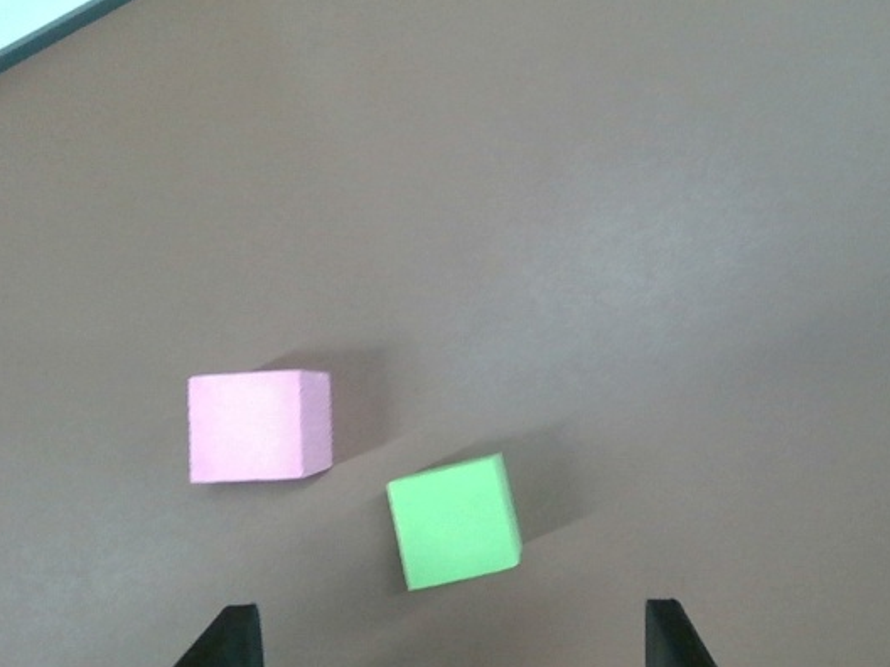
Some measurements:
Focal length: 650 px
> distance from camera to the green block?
349 millimetres.
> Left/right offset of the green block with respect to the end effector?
11 millimetres to the left.
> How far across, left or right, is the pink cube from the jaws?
119 millimetres to the left.
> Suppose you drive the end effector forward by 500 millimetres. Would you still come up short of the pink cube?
No.
